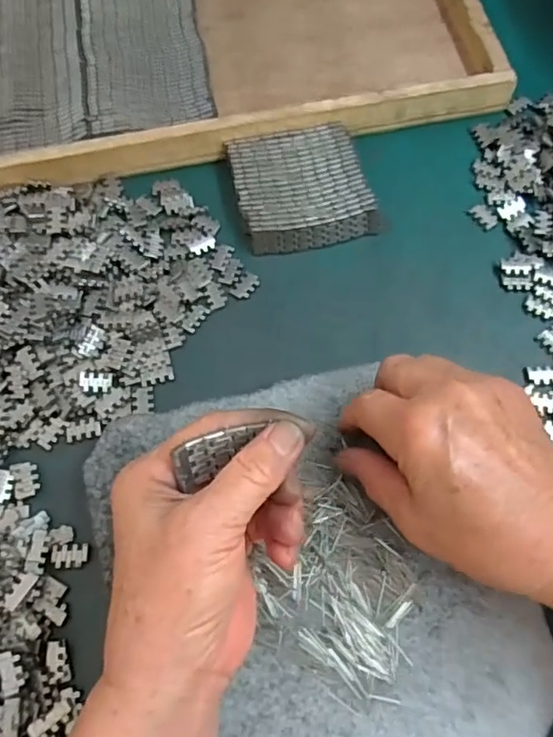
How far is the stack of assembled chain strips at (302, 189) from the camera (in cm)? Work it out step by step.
Opposite edges: (238, 211), (370, 187)
Physical size ≈ 9.2 cm
Size in pixels = √((370 - 238)² + (211 - 187)²) = 134 px
Focal length ≈ 580 px
Distance from the camera = focal length × physical size / size in pixels = 580 × 9.2 / 134 = 39.8 cm
